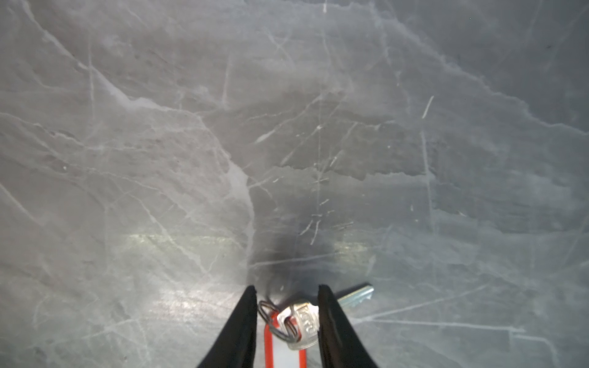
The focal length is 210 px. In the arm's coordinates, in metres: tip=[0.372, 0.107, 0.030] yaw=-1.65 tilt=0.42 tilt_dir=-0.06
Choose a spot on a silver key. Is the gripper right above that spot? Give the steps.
Silver key: at (303, 321)
Where the gripper would land: (285, 275)
Gap right in the picture ≈ 0.010 m
Gap up in the picture ≈ -0.023 m
Picture right, in the arm's axes = (cos(yaw), sin(yaw)) = (cos(-1.65), sin(-1.65)) = (-0.079, -0.997)
Picture up, in the arm's axes = (-sin(yaw), cos(yaw)) = (0.997, -0.079)
Move = gap right × picture right + gap up × picture up = 0.010 × (-0.079, -0.997) + (-0.023) × (0.997, -0.079) = (-0.024, -0.008) m
Target = tip + move = (0.372, 0.107) + (-0.024, -0.008) = (0.348, 0.099) m
Length of the move = √((-0.024)² + (-0.008)²) = 0.025 m
Lined up (within 0.02 m)? 0.025 ≥ 0.02, so no
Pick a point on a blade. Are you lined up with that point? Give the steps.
Blade: at (356, 294)
Where the gripper would land: (285, 275)
Gap right in the picture ≈ 0.039 m
Gap up in the picture ≈ -0.010 m
Picture right, in the arm's axes = (cos(yaw), sin(yaw)) = (cos(-1.65), sin(-1.65)) = (-0.079, -0.997)
Picture up, in the arm's axes = (-sin(yaw), cos(yaw)) = (0.997, -0.079)
Move = gap right × picture right + gap up × picture up = 0.039 × (-0.079, -0.997) + (-0.010) × (0.997, -0.079) = (-0.013, -0.038) m
Target = tip + move = (0.372, 0.107) + (-0.013, -0.038) = (0.359, 0.069) m
Length of the move = √((-0.013)² + (-0.038)²) = 0.040 m
Lined up (within 0.02 m)? 0.040 ≥ 0.02, so no
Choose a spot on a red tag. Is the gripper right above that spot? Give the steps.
Red tag: at (284, 350)
Where the gripper would land: (285, 275)
Gap right in the picture ≈ -0.001 m
Gap up in the picture ≈ -0.038 m
Picture right, in the arm's axes = (cos(yaw), sin(yaw)) = (cos(-1.65), sin(-1.65)) = (-0.079, -0.997)
Picture up, in the arm's axes = (-sin(yaw), cos(yaw)) = (0.997, -0.079)
Move = gap right × picture right + gap up × picture up = -0.001 × (-0.079, -0.997) + (-0.038) × (0.997, -0.079) = (-0.038, 0.004) m
Target = tip + move = (0.372, 0.107) + (-0.038, 0.004) = (0.334, 0.111) m
Length of the move = √((-0.038)² + 0.004²) = 0.038 m
Lined up (within 0.02 m)? 0.038 ≥ 0.02, so no
